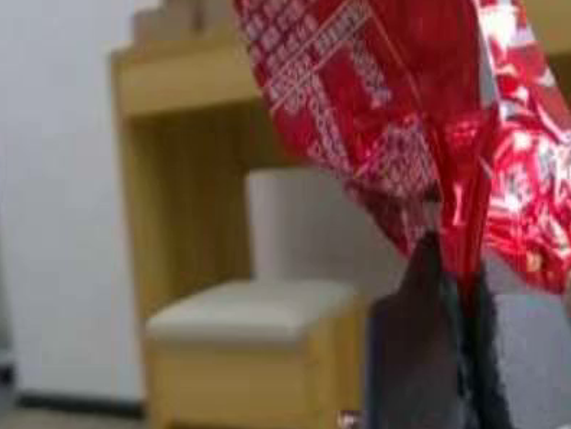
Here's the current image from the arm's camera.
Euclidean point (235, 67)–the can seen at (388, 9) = 1.20 m
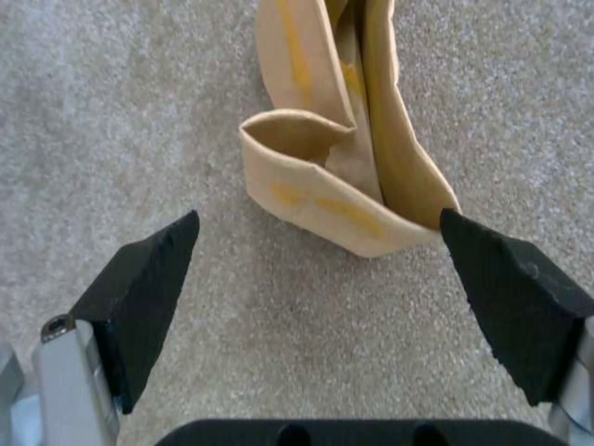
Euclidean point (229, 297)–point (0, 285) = 0.20 m
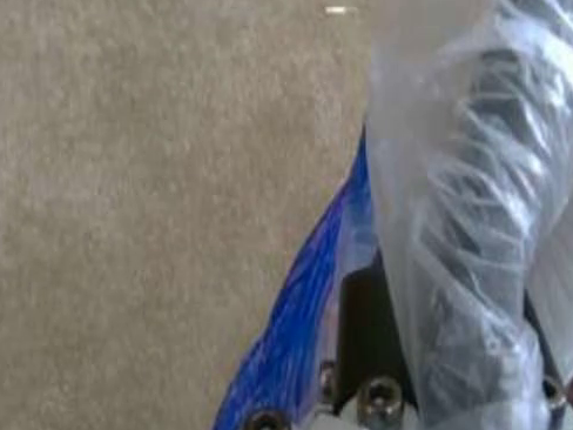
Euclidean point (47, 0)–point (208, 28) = 0.13 m
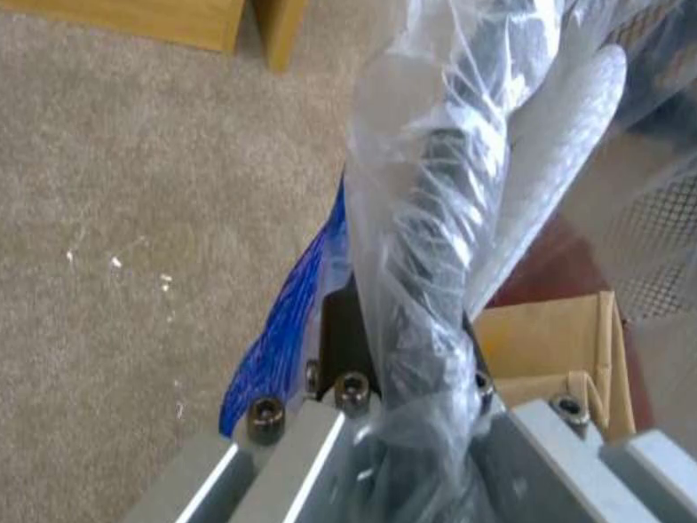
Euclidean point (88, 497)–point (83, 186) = 0.25 m
